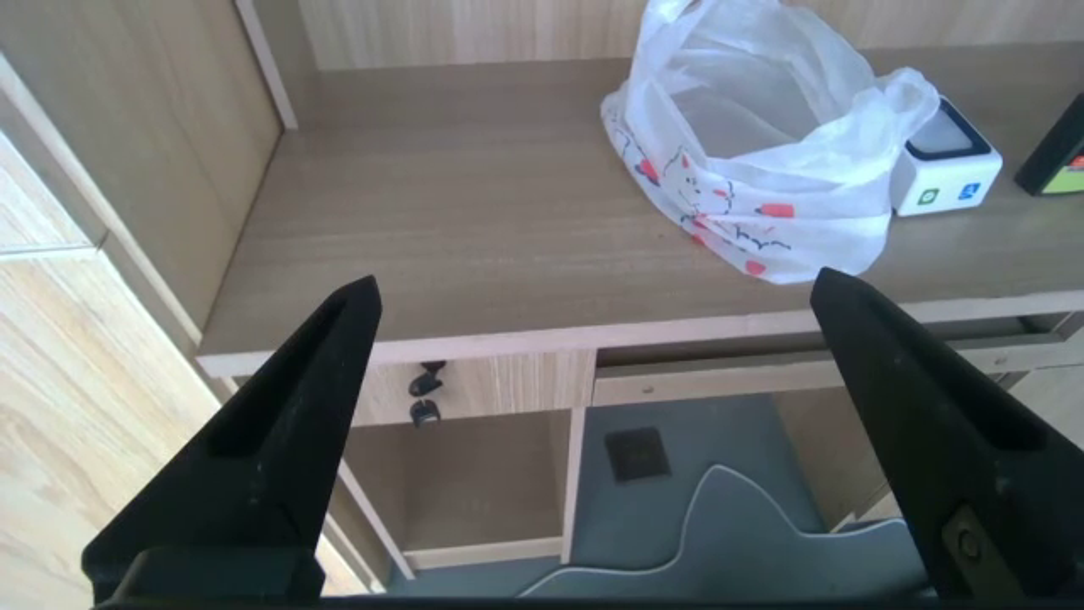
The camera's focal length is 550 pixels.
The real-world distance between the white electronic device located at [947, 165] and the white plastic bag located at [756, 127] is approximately 18 cm.
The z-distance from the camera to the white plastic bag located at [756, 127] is 61 cm.
